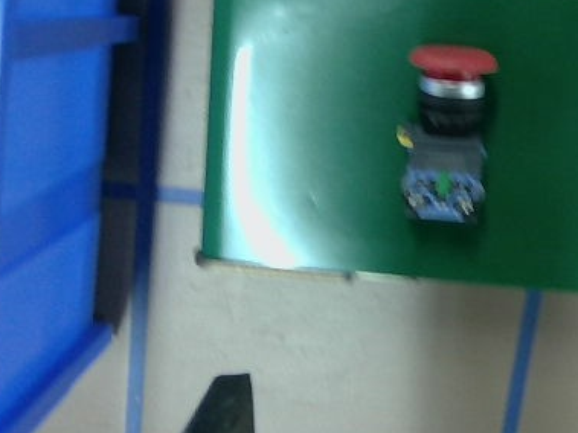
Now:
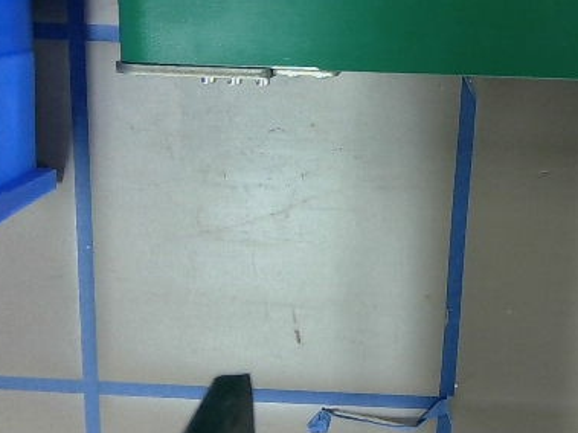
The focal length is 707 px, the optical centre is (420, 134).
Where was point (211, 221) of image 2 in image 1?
[265, 380]
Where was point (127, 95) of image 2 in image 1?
[191, 255]
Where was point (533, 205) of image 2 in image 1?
out of view
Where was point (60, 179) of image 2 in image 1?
[115, 332]
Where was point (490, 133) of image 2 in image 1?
[551, 311]
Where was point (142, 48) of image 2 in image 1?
[225, 247]
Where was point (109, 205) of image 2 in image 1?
[163, 359]
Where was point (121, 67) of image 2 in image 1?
[200, 260]
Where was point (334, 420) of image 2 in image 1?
out of view
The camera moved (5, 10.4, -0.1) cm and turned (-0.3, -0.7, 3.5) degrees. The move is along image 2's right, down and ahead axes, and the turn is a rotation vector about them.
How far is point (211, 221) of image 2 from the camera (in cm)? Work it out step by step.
In image 1: (265, 380)
Lens distortion: small
Corrected for the turn = (265, 380) rotated by (0.3, 0.7, -3.5) degrees = (289, 384)
Disparity in y = 384 - 221 = 163 px
Pixels from centre = 384 - 134 = 250 px
Depth = (focal length · move down - pixels from centre · move ahead) / disparity = (707 · 10.4 - 250 · (-0.1)) / 163 = (7352.8 - (-25)) / 163 = 7377.8 / 163 = 45.3 cm
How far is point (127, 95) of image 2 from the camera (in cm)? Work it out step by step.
In image 1: (191, 255)
Lens distortion: small
Corrected for the turn = (191, 255) rotated by (0.3, 0.7, -3.5) degrees = (208, 264)
Disparity in y = 264 - 95 = 169 px
Pixels from centre = 264 - 134 = 130 px
Depth = (focal length · move down - pixels from centre · move ahead) / disparity = (707 · 10.4 - 130 · (-0.1)) / 169 = (7352.8 - (-13)) / 169 = 7365.8 / 169 = 43.6 cm
